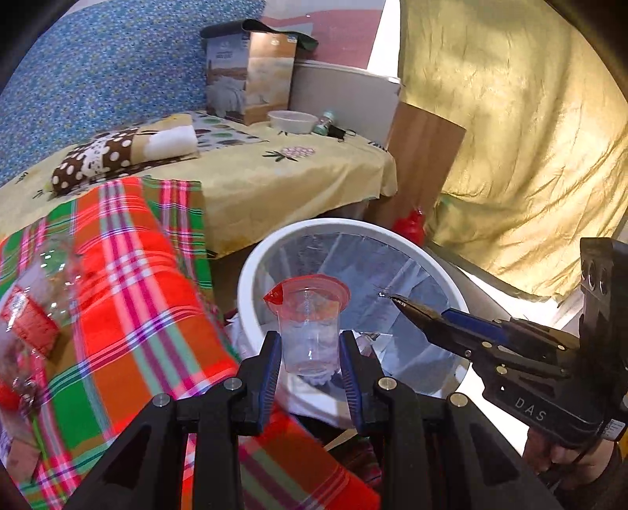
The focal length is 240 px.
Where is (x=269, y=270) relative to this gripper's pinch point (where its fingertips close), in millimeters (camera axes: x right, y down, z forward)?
(-44, -40, 122)

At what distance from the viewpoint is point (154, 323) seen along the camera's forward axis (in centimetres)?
15.0

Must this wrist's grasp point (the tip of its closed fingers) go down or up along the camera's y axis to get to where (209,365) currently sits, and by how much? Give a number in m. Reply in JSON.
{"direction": "down", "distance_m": 0.026}

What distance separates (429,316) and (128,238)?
0.29 meters

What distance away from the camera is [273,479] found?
100 millimetres

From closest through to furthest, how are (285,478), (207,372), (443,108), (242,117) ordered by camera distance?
(285,478) < (207,372) < (443,108) < (242,117)

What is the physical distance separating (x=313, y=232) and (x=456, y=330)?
200 mm

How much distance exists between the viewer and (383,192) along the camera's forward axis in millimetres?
946

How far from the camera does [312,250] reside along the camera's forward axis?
12.09 inches

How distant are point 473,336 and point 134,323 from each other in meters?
0.24

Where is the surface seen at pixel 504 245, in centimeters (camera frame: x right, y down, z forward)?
(81.1, -12.3, 77.6)

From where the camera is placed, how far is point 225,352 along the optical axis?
0.531 feet

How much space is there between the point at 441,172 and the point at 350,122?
47.7cm

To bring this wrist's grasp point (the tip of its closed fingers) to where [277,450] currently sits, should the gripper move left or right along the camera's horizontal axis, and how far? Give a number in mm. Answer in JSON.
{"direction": "left", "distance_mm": 20}

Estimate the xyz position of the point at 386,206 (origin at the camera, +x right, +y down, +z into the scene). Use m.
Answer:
(0.342, -0.309, 1.034)

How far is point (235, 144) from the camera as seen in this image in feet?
2.32

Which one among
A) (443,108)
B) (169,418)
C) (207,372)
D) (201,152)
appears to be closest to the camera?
(169,418)

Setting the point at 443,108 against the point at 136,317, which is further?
the point at 443,108

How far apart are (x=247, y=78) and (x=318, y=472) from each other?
4.018ft

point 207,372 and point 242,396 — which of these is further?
point 207,372

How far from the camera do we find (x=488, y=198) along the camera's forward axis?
29.44 inches

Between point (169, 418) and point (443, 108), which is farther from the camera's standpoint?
point (443, 108)

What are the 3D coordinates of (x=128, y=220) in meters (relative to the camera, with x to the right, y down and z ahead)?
(-0.218, -0.065, 0.223)

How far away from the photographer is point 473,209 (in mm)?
806

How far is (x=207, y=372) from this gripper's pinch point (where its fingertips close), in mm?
74

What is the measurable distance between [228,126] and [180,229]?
81.8 centimetres

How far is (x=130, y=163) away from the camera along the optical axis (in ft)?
1.52
